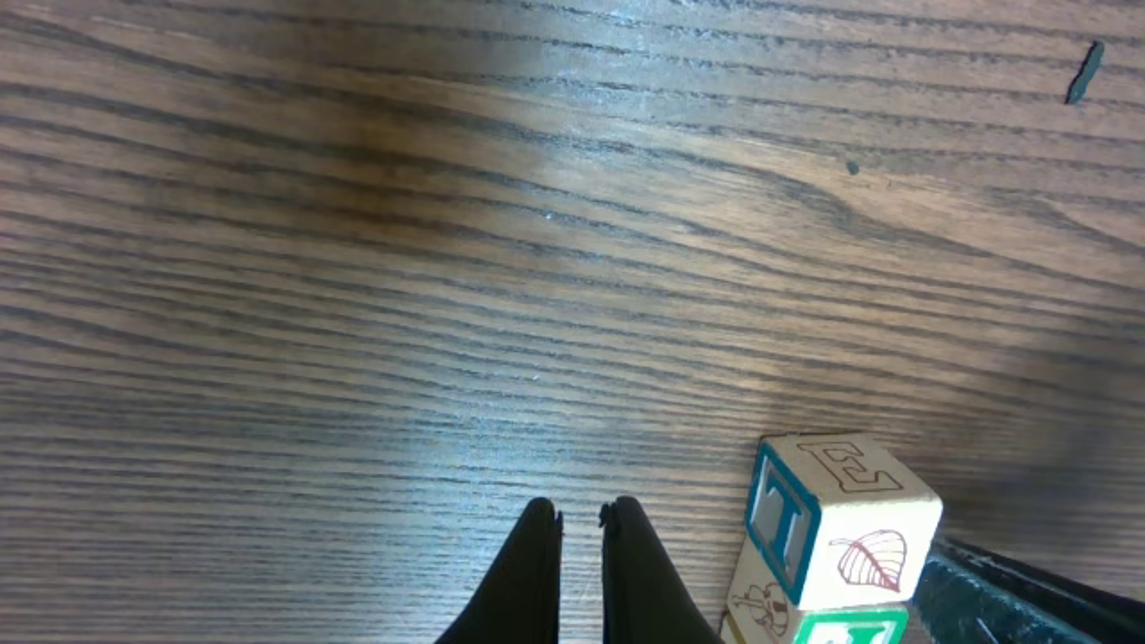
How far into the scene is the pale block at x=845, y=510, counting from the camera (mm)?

Roughly 126 mm.

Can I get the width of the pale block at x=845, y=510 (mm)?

Around 44 mm, I'd say.

